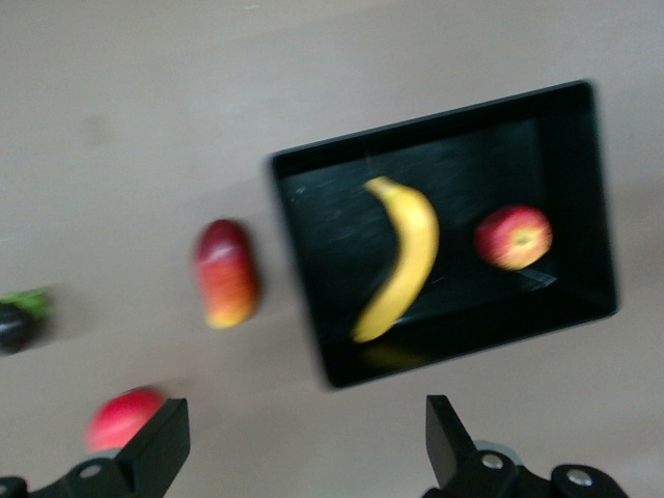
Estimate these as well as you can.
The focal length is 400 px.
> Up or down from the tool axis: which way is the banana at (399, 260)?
Move up.
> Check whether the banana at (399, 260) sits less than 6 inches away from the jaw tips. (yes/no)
no
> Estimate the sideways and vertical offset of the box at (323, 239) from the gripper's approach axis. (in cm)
It's 0.5 centimeters to the left and 5.1 centimeters up.
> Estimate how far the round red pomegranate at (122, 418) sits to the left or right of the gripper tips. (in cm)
22.6 centimeters to the left.
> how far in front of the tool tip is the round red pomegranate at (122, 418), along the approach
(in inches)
That'd be 10.5 inches.
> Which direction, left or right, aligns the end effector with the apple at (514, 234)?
Right, judging by the image.
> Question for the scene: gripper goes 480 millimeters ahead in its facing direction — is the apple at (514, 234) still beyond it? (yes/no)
no
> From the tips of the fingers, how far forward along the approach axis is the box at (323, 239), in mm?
Roughly 319 millimeters ahead of the tips.
